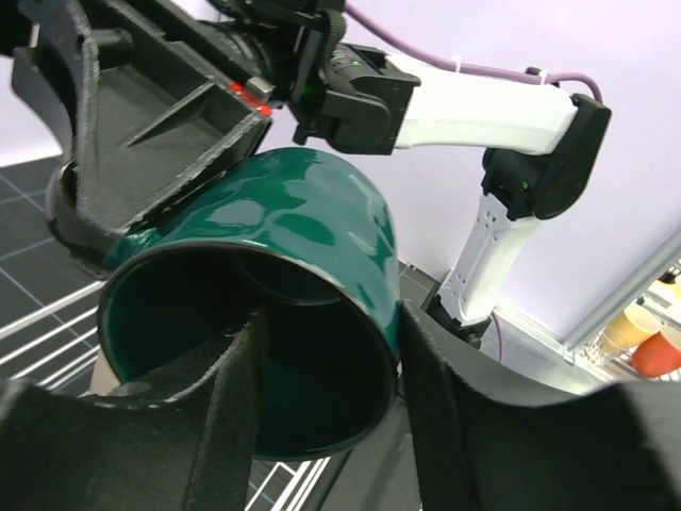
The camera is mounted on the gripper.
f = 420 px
I want to know how far the dark teal-green mug at (309, 208) is from the camera.
1) 12.3 cm
2) 7.4 cm
1) 12.3 cm

For this image, determine the depth of the spot at (448, 307).
1) 84.8 cm
2) 58.6 cm
2) 58.6 cm

From the dark teal-green mug at (309, 208), how far is the spot at (316, 471)?
1) 87.0 cm
2) 45.6 cm
3) 166.2 cm
2) 45.6 cm

Any idea how far the spot at (154, 294) is from the spot at (538, 358)?
1) 85.3 cm
2) 127.2 cm
1) 85.3 cm

